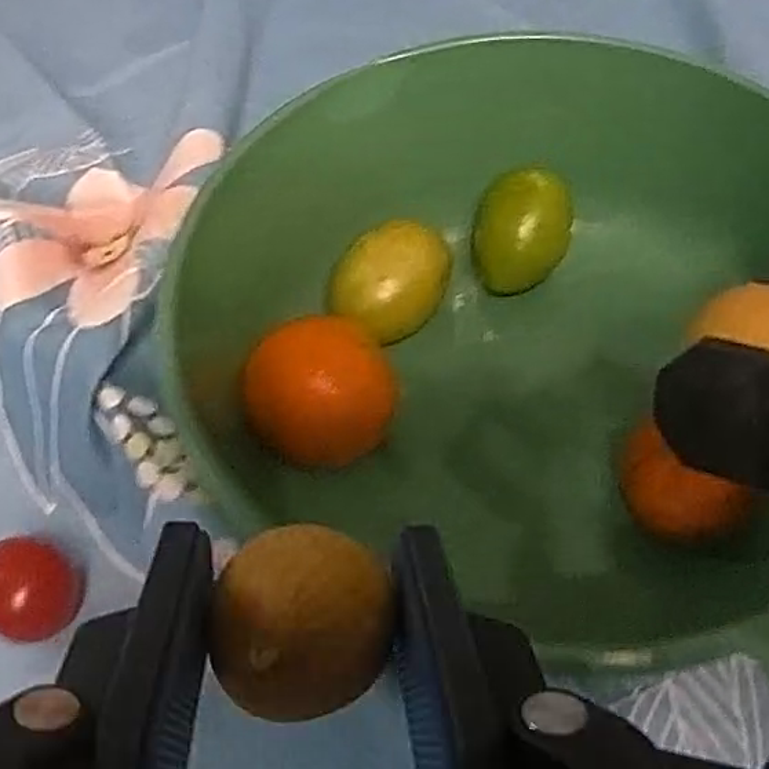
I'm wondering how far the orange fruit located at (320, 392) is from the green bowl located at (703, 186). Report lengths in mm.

Approximately 148 mm.

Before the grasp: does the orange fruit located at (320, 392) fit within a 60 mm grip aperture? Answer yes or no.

Yes.

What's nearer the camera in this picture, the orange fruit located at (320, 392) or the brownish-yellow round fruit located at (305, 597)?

The brownish-yellow round fruit.

